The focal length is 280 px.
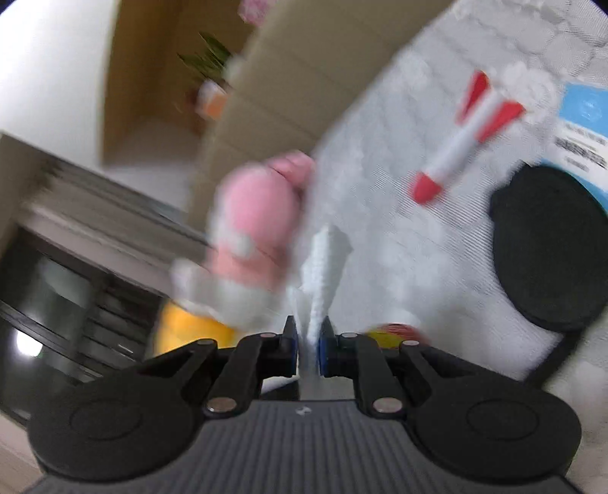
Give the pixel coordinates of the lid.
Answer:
[391,334]

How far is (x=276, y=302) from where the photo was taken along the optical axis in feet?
2.076

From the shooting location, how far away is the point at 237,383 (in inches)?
2.54

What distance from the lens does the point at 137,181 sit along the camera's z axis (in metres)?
1.238

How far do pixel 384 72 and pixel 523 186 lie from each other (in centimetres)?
58.9

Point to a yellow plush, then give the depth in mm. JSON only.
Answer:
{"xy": [189, 331], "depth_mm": 714}

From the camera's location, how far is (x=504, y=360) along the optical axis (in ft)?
0.543

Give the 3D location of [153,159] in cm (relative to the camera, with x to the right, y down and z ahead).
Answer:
(-80.3, -52.0, 128.8)

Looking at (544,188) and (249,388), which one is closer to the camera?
(249,388)

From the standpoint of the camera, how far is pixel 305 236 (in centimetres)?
63.1

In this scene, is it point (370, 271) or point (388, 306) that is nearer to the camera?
point (388, 306)

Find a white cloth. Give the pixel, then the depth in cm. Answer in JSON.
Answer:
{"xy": [323, 273], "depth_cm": 13.2}

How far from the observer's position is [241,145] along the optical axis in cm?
87.7

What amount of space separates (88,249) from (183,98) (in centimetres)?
126.3

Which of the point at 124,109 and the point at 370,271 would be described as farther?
the point at 124,109

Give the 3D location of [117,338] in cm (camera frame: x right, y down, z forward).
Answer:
(-146.0, 62.4, 180.1)

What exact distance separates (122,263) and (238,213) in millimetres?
1594

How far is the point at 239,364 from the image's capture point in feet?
0.248

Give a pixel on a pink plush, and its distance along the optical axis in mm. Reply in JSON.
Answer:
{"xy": [259, 220], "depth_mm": 613}

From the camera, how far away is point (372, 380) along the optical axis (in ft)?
0.220

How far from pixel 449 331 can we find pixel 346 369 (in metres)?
0.179
